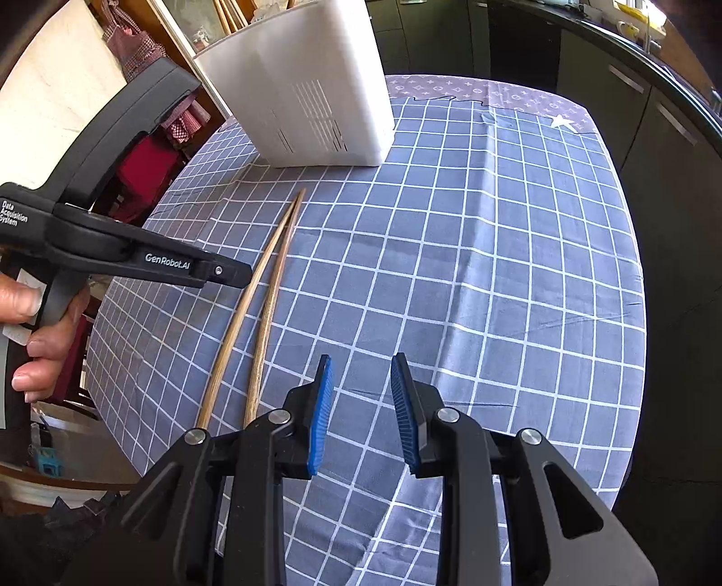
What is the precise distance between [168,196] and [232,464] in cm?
42.4

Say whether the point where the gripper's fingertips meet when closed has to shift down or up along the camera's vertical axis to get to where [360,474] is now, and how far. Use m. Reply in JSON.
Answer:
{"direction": "down", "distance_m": 0.065}

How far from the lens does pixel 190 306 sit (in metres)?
0.223

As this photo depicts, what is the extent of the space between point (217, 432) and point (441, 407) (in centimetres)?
16.8

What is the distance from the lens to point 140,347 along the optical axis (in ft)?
0.734

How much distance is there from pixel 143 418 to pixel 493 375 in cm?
29.7

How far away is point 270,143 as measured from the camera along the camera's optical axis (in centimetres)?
23.2

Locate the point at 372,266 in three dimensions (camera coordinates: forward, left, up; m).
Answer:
(0.190, -0.010, 0.021)

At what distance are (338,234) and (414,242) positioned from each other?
0.058 meters

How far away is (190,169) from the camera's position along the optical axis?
1.150 ft

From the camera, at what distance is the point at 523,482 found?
5.1cm

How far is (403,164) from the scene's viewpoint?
0.737 ft

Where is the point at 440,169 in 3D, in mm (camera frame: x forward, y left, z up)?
(212, -70, 109)

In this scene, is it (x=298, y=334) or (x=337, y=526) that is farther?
(x=298, y=334)

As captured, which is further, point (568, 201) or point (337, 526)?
point (568, 201)

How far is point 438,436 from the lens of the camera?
0.238 ft

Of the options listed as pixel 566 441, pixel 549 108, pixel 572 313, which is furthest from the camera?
pixel 549 108

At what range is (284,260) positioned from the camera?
8.24 inches

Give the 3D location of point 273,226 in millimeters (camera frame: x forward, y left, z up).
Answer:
(232, 75, 63)

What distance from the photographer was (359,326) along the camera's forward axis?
0.175 m

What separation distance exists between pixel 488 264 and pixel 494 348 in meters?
0.056

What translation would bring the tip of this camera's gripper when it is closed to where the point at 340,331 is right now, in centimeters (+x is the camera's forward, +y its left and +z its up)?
(4.7, 1.3, 1.5)

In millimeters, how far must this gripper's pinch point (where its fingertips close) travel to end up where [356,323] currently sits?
51

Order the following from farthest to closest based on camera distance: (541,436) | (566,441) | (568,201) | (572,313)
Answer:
1. (568,201)
2. (572,313)
3. (566,441)
4. (541,436)

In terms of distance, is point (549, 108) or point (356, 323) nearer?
point (356, 323)

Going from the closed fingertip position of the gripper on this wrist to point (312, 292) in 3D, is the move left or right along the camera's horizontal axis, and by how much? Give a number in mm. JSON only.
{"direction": "left", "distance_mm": 33}

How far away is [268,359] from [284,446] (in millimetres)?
120
